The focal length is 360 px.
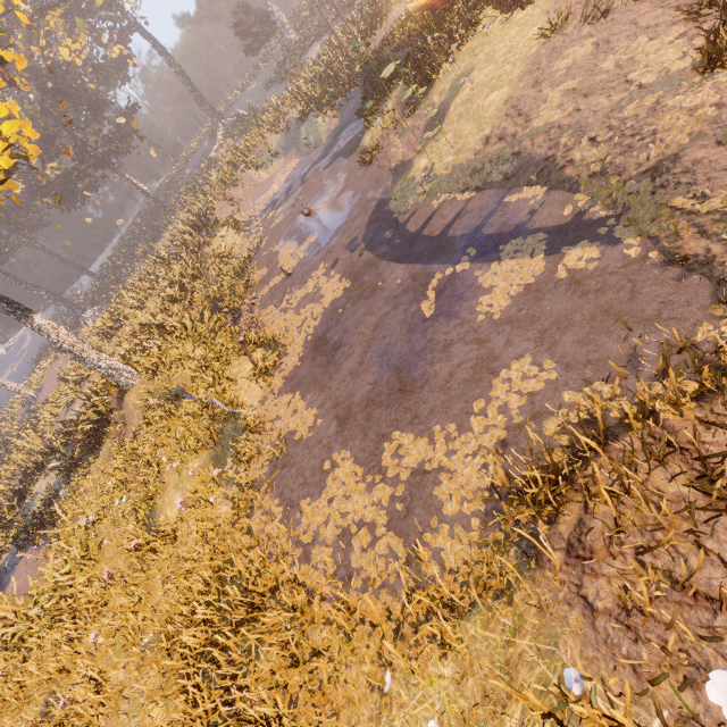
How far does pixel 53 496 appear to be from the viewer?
48.7 feet

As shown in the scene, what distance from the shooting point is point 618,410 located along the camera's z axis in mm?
3949

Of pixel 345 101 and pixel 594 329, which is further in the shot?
pixel 345 101

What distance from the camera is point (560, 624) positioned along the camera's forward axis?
2898 millimetres

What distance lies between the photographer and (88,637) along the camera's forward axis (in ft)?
25.8

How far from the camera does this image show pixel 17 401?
137ft

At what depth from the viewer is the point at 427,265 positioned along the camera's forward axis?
7.79 meters

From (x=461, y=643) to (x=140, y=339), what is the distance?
17820 mm

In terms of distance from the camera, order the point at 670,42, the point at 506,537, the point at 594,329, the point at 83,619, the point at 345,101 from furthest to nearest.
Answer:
1. the point at 345,101
2. the point at 83,619
3. the point at 670,42
4. the point at 594,329
5. the point at 506,537

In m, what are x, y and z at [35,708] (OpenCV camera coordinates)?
(-6.58, 6.92, 7.30)

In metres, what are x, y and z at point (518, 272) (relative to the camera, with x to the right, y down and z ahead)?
(2.54, -1.50, 5.96)

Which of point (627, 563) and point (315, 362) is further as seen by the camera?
point (315, 362)

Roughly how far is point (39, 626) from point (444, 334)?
39.6 feet

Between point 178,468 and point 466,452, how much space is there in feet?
23.1

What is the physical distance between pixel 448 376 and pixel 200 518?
6.05m

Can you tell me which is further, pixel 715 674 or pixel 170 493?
pixel 170 493

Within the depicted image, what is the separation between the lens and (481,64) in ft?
34.6

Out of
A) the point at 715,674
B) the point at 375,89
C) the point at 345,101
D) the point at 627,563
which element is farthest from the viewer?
the point at 345,101

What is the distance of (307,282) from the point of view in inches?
459

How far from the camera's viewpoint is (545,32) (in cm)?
896

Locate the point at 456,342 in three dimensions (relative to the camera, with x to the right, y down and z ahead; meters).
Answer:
(1.54, -0.35, 6.04)

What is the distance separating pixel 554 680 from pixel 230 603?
17.0 feet

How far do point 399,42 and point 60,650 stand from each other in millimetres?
23612
